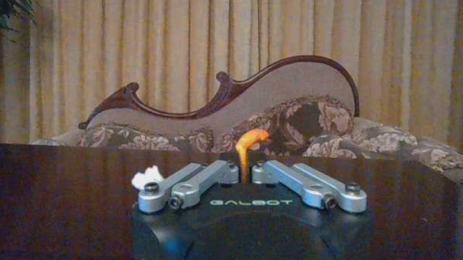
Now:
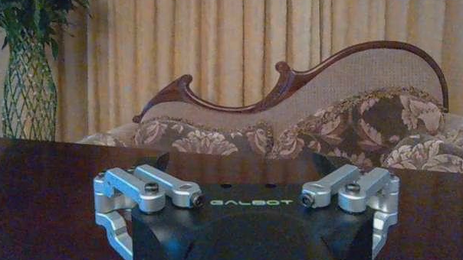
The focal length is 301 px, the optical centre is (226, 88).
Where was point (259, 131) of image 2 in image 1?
[200, 134]
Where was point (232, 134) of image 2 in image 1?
[176, 138]
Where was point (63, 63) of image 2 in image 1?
[1, 68]
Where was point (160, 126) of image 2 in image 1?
[106, 132]
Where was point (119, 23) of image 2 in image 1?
[65, 29]
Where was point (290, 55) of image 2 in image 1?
[231, 65]
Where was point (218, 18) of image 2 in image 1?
[165, 29]
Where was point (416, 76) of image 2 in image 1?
[333, 86]
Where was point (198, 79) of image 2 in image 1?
[144, 86]
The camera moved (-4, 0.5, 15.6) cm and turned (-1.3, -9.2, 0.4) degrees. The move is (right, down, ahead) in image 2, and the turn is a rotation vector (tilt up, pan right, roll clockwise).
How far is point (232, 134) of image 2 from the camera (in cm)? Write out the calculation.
Same point in image 1: (176, 138)
Lens distortion: small
With the camera's turn undone = (176, 138) rotated by (1.3, 9.2, -0.4) degrees = (225, 131)
Parallax in x = 225 − 232 = -7 px, too small to triangulate
Depth ≈ 151.4 cm
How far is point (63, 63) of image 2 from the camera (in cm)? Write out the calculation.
Same point in image 1: (1, 68)
Lens distortion: small
With the camera's turn undone = (1, 68) rotated by (1.3, 9.2, -0.4) degrees = (68, 65)
Parallax in x = 68 − 63 = 5 px, too small to triangulate
Depth ≈ 256.1 cm
